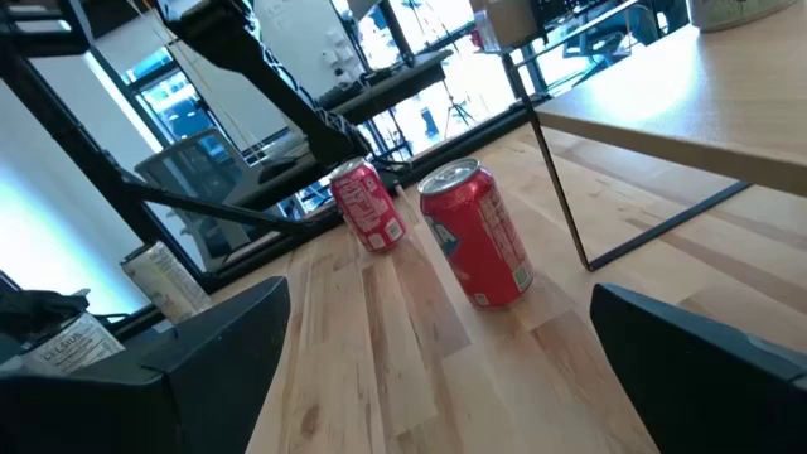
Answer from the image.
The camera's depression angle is 23 degrees.
